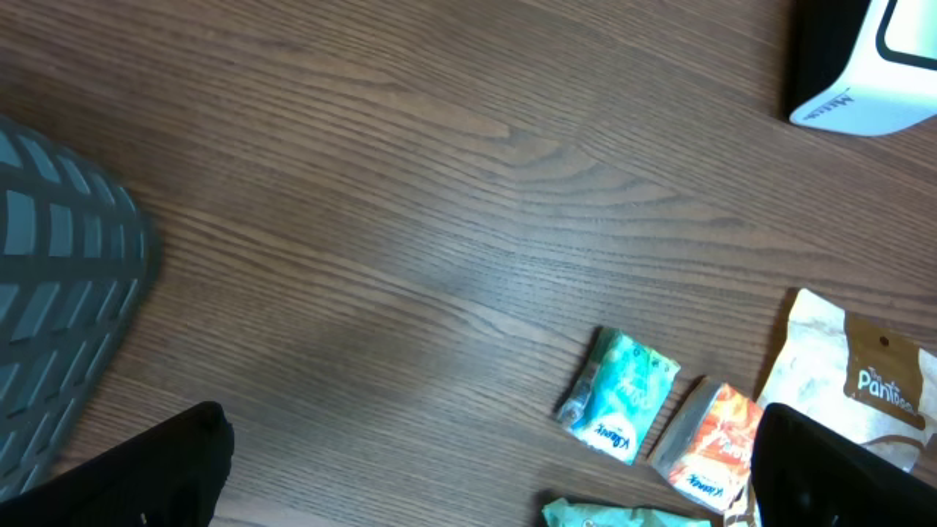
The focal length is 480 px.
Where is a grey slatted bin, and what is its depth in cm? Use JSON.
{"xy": [79, 255], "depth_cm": 19.4}
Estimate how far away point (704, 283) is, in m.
0.343
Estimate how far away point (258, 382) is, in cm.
30.0
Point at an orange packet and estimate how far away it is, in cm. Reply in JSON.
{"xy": [700, 456], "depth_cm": 30.7}
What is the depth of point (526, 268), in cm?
32.5
